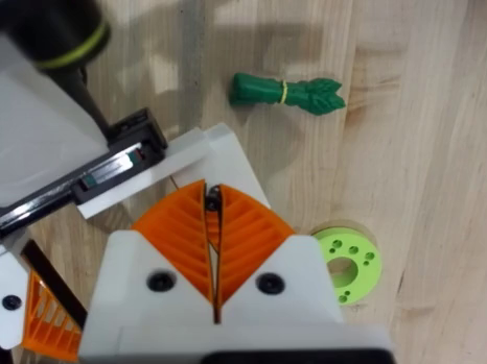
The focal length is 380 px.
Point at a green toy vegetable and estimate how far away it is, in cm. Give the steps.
Location: (308, 94)
Endpoints: (231, 91), (342, 98)
Size in pixels = √((342 - 231)² + (98 - 91)²) = 111 px
Actual size ≈ 10.0 cm
Depth = focal length × actual size / size in pixels = 380 × 10.0 / 111 = 34.2 cm
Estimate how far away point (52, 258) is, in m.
0.412
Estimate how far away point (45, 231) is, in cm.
40.1
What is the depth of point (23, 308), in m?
0.215
